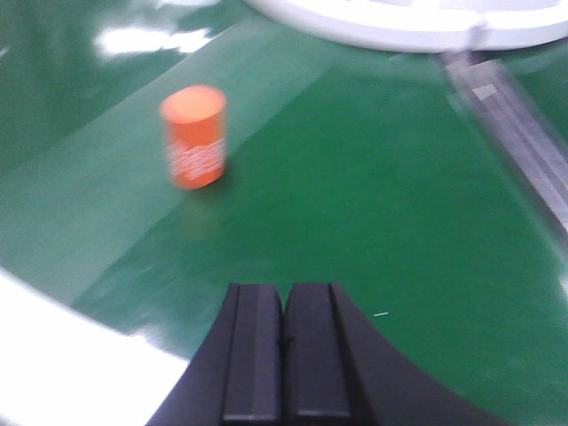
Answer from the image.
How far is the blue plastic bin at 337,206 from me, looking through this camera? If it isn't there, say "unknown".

unknown

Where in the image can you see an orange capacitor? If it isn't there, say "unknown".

193,135

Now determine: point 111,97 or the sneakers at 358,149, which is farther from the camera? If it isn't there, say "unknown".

unknown

